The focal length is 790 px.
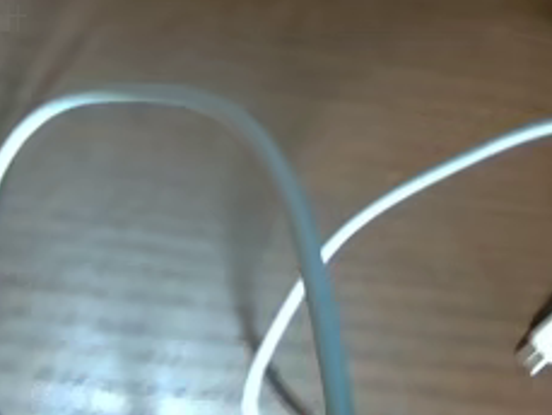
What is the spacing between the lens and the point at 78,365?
19.4 cm

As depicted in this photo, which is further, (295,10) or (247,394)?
(247,394)

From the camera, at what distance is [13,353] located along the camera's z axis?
0.19 m

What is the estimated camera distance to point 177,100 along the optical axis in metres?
0.18

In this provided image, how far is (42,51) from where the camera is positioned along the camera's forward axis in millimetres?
172

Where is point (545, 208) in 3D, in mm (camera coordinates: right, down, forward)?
(72, 0, 204)

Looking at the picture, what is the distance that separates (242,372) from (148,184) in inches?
2.17

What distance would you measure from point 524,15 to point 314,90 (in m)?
0.06

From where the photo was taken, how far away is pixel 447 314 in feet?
0.68

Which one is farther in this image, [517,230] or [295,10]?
[517,230]

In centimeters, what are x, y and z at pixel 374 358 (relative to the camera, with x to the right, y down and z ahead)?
(2.7, 4.0, 20.8)

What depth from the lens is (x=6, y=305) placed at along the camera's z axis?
0.19 metres

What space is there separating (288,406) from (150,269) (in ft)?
0.18

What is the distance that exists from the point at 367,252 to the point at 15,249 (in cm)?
8.4

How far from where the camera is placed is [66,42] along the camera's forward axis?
0.566ft

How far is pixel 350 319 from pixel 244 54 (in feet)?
0.24

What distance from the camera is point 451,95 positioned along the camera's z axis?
0.19 metres

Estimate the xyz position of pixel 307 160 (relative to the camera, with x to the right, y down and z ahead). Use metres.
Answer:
(0.008, -0.011, 0.189)

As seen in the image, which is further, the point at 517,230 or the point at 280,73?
the point at 517,230

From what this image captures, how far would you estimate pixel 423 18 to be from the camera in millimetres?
183

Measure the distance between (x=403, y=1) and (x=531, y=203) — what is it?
0.06 metres
